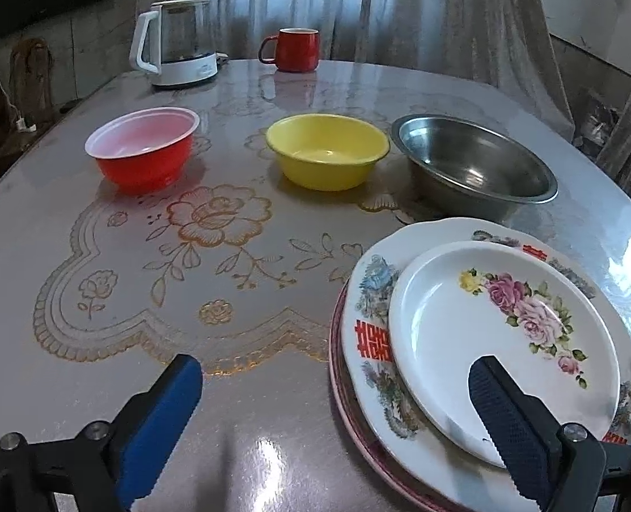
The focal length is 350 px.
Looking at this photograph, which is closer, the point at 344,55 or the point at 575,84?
the point at 344,55

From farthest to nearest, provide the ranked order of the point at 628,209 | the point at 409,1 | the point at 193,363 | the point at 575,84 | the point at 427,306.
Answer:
the point at 575,84 > the point at 409,1 > the point at 628,209 > the point at 427,306 > the point at 193,363

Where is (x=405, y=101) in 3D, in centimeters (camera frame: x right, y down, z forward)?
(15.5, -27.3, 55.6)

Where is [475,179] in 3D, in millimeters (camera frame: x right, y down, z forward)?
(177, -86, 352)

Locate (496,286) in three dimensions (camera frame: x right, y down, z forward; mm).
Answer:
(123, 21, 215)

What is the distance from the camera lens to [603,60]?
1.670 meters

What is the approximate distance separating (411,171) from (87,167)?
0.366 metres

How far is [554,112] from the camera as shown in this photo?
1566mm

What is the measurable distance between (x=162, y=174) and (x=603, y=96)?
9.912ft

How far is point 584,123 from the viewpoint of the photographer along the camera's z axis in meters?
1.883

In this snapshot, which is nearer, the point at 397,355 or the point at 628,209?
the point at 397,355

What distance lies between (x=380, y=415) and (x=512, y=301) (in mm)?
136

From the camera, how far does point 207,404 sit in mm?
169

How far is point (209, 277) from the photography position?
235mm

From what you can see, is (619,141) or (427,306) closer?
(427,306)

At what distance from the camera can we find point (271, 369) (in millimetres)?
189

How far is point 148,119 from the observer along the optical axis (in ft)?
1.086

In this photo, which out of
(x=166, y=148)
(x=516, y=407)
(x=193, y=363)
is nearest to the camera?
(x=516, y=407)

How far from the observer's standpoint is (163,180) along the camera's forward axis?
0.998ft

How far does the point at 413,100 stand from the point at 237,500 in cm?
62.5

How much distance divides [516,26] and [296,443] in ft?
6.850

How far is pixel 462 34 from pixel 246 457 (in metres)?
1.920

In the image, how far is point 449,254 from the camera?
0.214 metres
